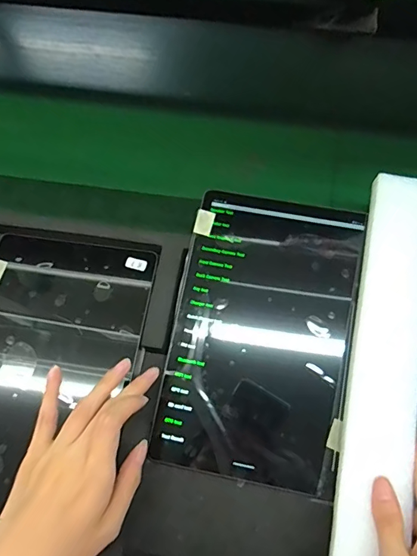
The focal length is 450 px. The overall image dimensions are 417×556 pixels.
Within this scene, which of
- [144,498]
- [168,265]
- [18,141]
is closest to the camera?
[144,498]

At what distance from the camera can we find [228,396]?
0.394 metres

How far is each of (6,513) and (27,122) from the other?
1.481 feet

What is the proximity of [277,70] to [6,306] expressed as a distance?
95.2 centimetres

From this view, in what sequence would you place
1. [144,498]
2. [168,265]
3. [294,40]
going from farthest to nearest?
[294,40], [168,265], [144,498]

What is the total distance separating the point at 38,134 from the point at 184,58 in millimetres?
229

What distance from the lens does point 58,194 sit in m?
0.502

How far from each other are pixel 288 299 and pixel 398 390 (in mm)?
121

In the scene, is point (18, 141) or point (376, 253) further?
point (18, 141)

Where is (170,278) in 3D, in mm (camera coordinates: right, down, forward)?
(-36, 0, 428)

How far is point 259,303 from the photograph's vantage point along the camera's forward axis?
0.415m

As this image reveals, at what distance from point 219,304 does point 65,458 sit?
0.182m

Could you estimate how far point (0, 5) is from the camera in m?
0.675

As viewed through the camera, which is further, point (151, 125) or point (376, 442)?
point (151, 125)

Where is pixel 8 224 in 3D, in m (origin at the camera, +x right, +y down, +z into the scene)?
(-0.203, -0.054, 0.460)

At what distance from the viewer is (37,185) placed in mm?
506

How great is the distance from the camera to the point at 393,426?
34.6cm

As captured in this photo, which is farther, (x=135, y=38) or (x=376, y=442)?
(x=135, y=38)

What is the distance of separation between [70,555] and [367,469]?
21.6cm

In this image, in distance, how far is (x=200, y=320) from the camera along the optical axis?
413 mm

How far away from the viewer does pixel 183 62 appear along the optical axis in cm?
63.0

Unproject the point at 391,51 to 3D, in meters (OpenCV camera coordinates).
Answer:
(0.253, -0.314, 0.612)

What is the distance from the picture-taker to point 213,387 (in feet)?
1.304
